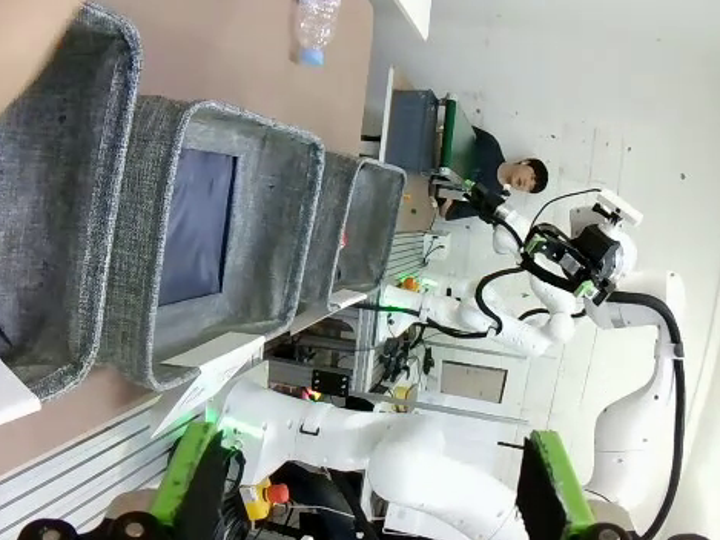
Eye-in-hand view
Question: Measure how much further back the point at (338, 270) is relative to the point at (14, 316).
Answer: ~69.5 centimetres

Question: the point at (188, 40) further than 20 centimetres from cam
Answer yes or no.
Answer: Yes

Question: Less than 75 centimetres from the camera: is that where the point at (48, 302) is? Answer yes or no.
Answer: Yes

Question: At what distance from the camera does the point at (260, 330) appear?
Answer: ~60.0 centimetres

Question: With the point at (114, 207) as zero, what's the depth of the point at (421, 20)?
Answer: ~109.0 centimetres

